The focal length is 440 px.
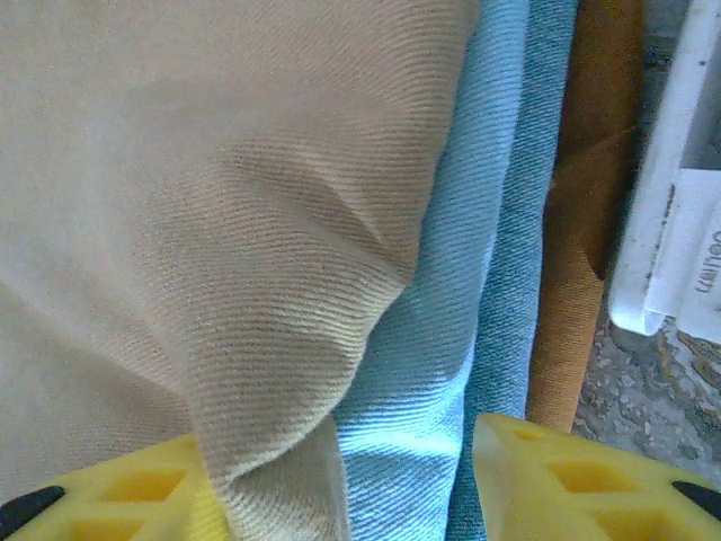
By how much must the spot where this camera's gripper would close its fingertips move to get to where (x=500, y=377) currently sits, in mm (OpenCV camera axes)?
(36, -7, 24)

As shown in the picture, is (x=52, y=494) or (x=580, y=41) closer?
(x=52, y=494)

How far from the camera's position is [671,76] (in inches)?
4.36

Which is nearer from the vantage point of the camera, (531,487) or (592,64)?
(531,487)

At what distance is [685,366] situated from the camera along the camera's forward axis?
0.416 ft

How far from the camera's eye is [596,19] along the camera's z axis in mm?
138

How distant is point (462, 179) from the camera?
10.0cm

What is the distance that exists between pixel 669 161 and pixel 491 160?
4.8 centimetres

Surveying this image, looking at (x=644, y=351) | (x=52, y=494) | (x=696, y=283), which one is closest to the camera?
(x=52, y=494)

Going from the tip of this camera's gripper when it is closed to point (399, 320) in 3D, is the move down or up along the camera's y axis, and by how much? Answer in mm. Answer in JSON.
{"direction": "up", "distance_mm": 24}

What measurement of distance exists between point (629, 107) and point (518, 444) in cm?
11.5

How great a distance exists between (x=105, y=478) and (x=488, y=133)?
0.099 metres

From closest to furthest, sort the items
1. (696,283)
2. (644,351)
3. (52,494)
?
(52,494), (696,283), (644,351)

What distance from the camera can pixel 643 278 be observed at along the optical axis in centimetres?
11.2

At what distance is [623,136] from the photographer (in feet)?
0.445

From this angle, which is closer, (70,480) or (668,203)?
(70,480)

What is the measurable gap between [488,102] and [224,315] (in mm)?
74

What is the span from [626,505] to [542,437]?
0.020 meters

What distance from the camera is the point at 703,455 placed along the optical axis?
0.401 feet

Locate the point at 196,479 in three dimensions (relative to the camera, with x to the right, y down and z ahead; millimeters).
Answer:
(-25, 32, 66)

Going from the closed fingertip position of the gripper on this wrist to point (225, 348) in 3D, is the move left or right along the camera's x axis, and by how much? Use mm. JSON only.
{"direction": "left", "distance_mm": 24}

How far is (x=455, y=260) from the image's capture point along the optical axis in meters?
0.099

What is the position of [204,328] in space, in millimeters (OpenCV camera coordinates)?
(-28, 10, 77)

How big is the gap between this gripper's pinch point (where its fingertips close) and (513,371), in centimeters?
4.8

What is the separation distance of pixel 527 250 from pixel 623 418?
0.217 ft

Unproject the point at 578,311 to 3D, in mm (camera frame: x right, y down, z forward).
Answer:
(67, 13, 136)

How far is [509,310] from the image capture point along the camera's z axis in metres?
0.118
